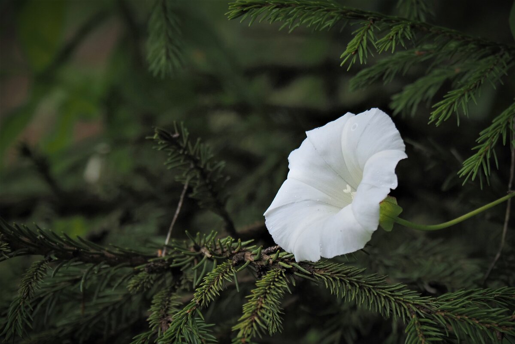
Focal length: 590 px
Q1. So how far away from us is the bare twig located at [175, 217] in this picture?
A: 0.233m
B: 0.139m
A1. A

Q2. What's the range from the camera to the drooping conifer sprig located at [196, 170]?
A: 0.404m
B: 0.232m
A2. B

Q3. Work out how far the drooping conifer sprig located at [196, 170] is from the bare twig located at [175, 217]. (Unit: metres)
A3. 0.020m

Q4. Along the viewing direction, how far away is point [492, 68]?
A: 0.215m
B: 0.133m
A4. A

Q5. Give me the depth of the green leaf located at [388, 212].
A: 0.385m
B: 0.194m
A5. B

Q6. If you stretched a string from the green leaf located at [388, 212] straight to point [342, 174], how long would it be?
A: 0.003m
B: 0.028m
C: 0.007m
D: 0.014m
A6. B

